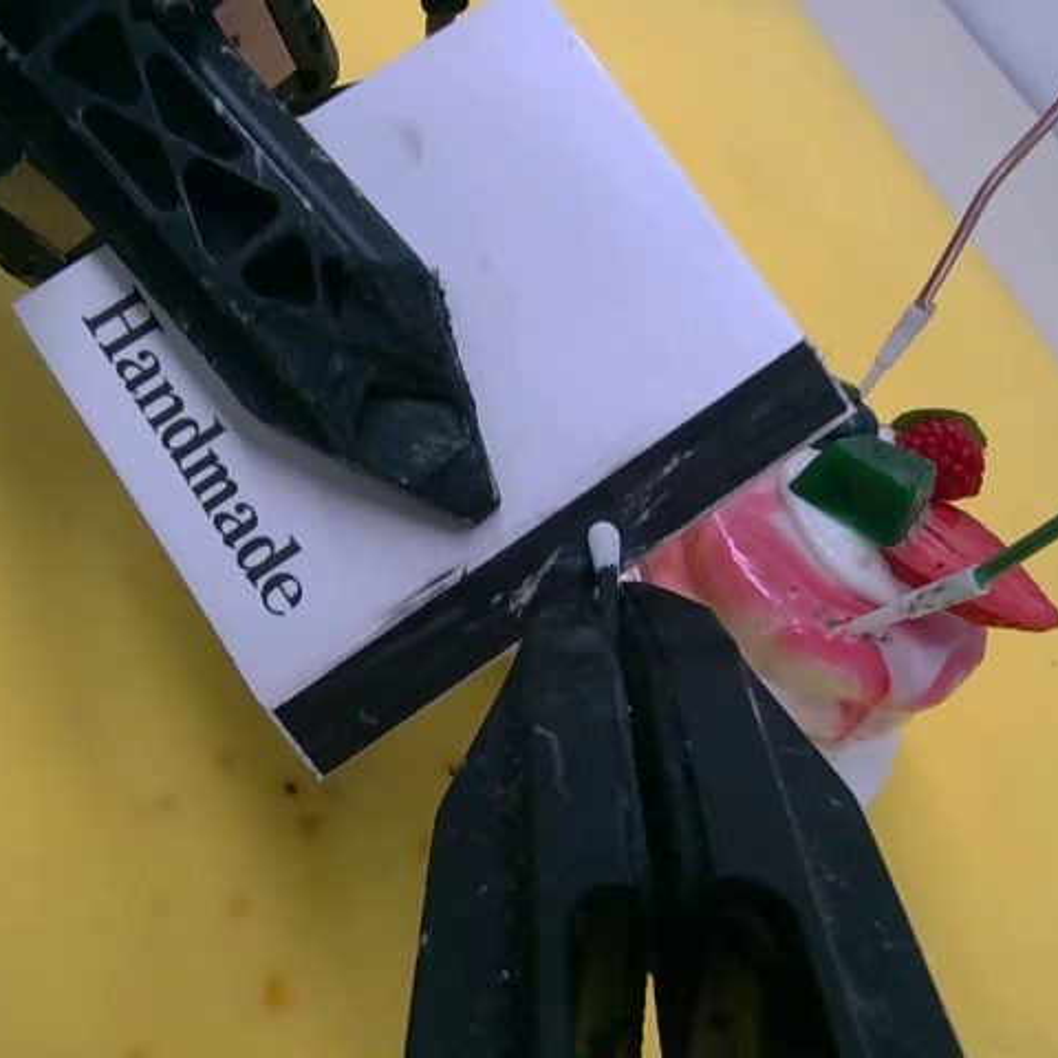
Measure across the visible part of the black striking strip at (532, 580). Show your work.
Real size ≈ 8.3 cm
Opposite edges: (298, 744), (828, 375)
Size in pixels = √((828 − 298)² + (744 − 375)²) = 646 px
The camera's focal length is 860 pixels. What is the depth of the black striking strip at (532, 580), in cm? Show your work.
Depth = focal length × real size / size in pixels = 860 × 8.3 / 646 = 11.0 cm
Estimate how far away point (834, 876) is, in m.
0.06
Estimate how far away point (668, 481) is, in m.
0.11
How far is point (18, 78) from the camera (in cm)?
10.0
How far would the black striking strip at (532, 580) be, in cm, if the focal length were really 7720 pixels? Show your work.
Depth = focal length × real size / size in pixels = 7720 × 8.3 / 646 = 99.2 cm
